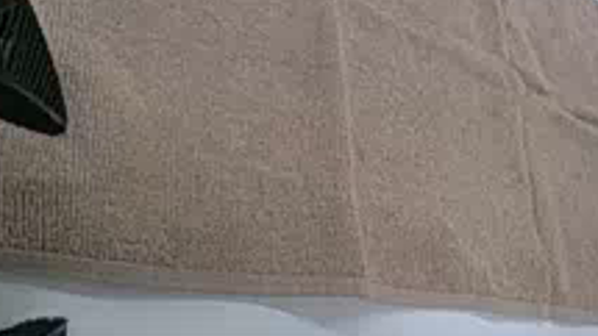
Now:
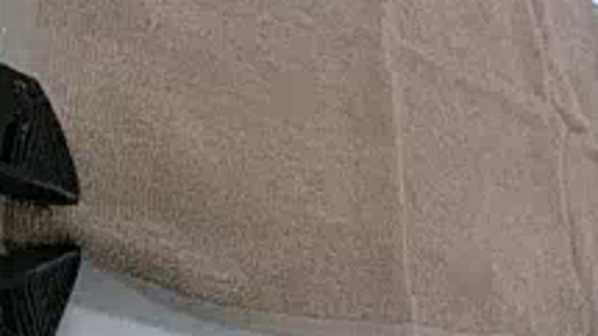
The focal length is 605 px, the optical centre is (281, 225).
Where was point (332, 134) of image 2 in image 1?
[273, 85]
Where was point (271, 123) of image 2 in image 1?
[205, 72]
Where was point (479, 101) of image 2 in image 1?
[434, 58]
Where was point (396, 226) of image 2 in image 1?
[343, 181]
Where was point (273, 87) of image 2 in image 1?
[209, 35]
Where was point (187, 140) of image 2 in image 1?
[111, 85]
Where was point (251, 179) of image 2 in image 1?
[183, 127]
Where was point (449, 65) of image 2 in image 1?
[401, 21]
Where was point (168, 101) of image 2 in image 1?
[89, 44]
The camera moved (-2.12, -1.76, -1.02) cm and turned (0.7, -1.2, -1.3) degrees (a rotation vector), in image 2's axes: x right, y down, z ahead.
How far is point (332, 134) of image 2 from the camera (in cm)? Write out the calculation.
Match in image 1: (273, 85)
Lens distortion: small
Corrected for the turn = (273, 85) rotated by (-0.7, 1.2, 1.3) degrees = (289, 93)
Shift in x = 289 − 332 = -43 px
Pixels from centre = 289 − 281 = 8 px
Depth = (focal length × move right − pixels from centre × move ahead) ÷ shift = (605 × (-2.12) − 8 × (-1.02)) ÷ (-43) = (-1282.6 − (-8.16)) ÷ (-43) = -1274.44 ÷ (-43) = 29.6 cm
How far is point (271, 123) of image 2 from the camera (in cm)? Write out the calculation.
Match in image 1: (205, 72)
Lens distortion: small
Corrected for the turn = (205, 72) rotated by (-0.7, 1.2, 1.3) degrees = (221, 79)
Shift in x = 221 − 271 = -50 px
Pixels from centre = 221 − 281 = -60 px
Depth = (focal length × move right − pixels from centre × move ahead) ÷ shift = (605 × (-2.12) − (-60) × (-1.02)) ÷ (-50) = (-1282.6 − 61.2) ÷ (-50) = -1343.8 ÷ (-50) = 26.9 cm
